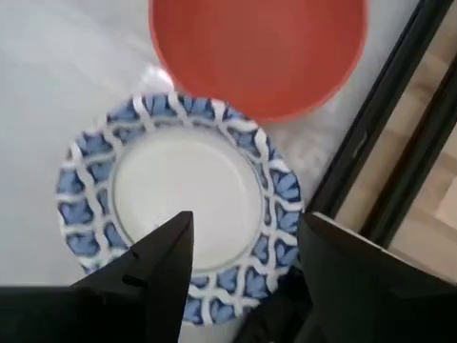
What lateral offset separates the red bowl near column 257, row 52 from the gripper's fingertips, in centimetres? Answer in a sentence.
The lateral move that lines the hand up with the red bowl near column 257, row 52 is 2.7 centimetres to the right.
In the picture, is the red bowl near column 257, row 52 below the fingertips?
No.
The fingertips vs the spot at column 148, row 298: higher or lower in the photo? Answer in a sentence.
In the photo, the fingertips appear higher than the spot at column 148, row 298.
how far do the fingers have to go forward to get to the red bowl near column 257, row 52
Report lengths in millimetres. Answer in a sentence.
Only counting the approach direction, the red bowl near column 257, row 52 is forward of the fingertip plane by 203 millimetres.
